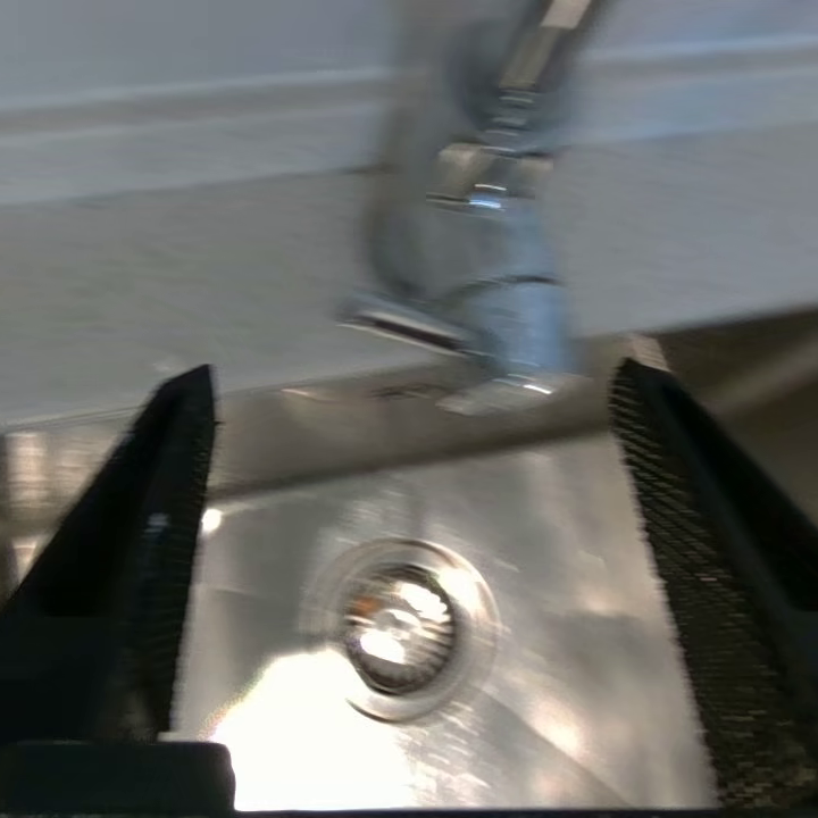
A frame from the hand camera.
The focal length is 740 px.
I'm about to grab the sink drain near [401, 606]. How wide is it? Roughly is fine. -> approximately 11cm
Need depth of the sink drain near [401, 606] from the camera. Roughly is fine. -> approximately 52cm
